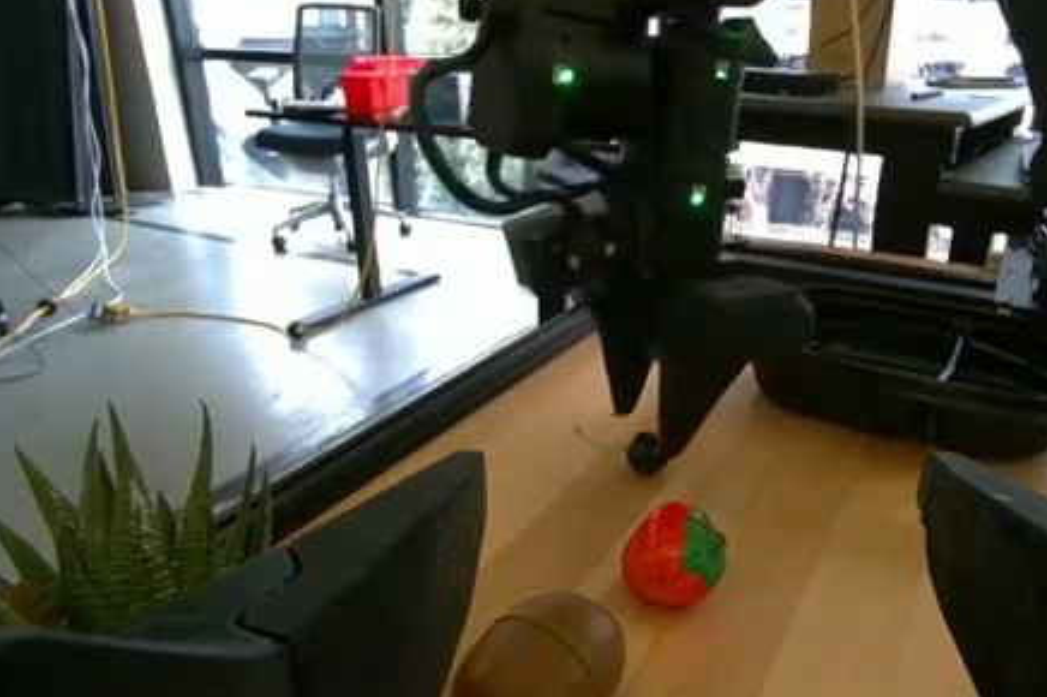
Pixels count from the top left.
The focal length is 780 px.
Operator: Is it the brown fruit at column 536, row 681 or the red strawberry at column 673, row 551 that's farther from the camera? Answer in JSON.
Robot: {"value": "red strawberry"}
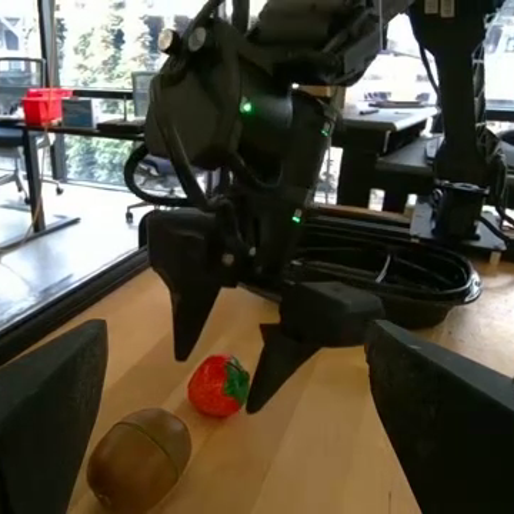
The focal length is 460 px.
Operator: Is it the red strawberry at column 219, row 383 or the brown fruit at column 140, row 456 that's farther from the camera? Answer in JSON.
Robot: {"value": "red strawberry"}
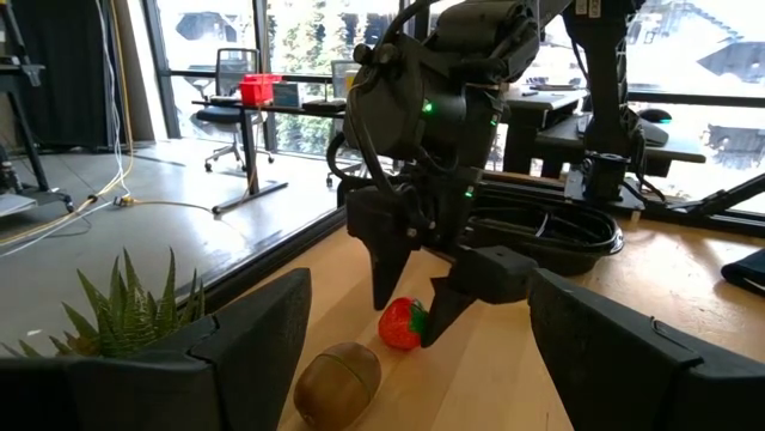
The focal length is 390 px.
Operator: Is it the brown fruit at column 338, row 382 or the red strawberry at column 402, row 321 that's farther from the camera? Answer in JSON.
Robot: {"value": "red strawberry"}
